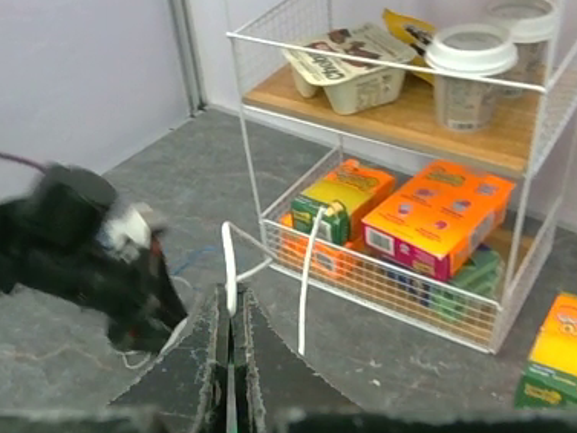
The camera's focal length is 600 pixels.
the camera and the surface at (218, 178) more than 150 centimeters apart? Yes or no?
No.

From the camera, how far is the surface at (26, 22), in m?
Approximately 0.889 meters.

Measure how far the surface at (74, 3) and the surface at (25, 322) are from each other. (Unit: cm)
About 51.8 centimeters apart.

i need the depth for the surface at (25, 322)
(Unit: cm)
That's 74.5 centimeters.

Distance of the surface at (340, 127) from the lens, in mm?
Its depth is about 588 millimeters.

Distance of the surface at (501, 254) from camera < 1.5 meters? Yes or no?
Yes.

